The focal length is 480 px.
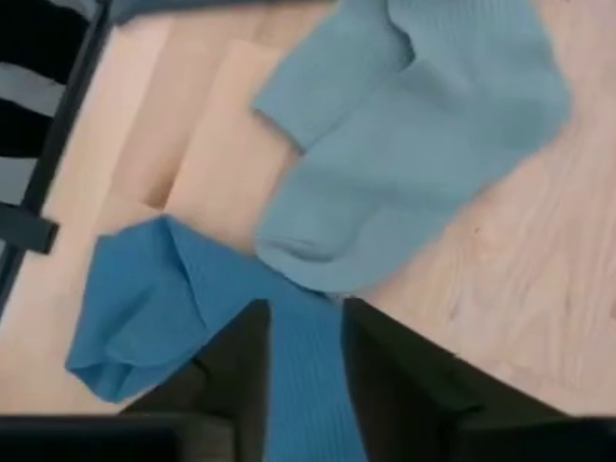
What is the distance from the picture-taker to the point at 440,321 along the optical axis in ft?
0.979

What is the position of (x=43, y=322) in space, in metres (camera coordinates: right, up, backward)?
(-0.191, -0.066, -0.324)

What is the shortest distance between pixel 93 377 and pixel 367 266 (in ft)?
0.623

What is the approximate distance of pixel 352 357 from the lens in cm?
9.4

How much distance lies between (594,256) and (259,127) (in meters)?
0.218

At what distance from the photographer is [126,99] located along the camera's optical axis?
33.2cm

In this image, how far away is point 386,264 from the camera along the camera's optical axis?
292 millimetres

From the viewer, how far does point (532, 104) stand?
301 millimetres

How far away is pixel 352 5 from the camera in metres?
0.320

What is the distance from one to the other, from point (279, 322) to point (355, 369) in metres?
0.201

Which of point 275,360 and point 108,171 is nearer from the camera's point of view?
point 275,360

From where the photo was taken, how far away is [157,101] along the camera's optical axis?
12.99 inches

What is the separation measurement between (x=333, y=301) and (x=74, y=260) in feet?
0.612

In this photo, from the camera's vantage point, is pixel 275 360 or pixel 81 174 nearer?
pixel 275 360

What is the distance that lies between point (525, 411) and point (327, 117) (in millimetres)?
273

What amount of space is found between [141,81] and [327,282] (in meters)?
0.196

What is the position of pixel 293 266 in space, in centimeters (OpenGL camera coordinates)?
(-1.0, -2.2, -29.2)

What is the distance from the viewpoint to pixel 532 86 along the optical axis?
30.4cm

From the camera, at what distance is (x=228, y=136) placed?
0.322 meters

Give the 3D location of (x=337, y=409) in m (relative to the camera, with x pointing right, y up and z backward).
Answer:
(0.017, -0.107, -0.287)
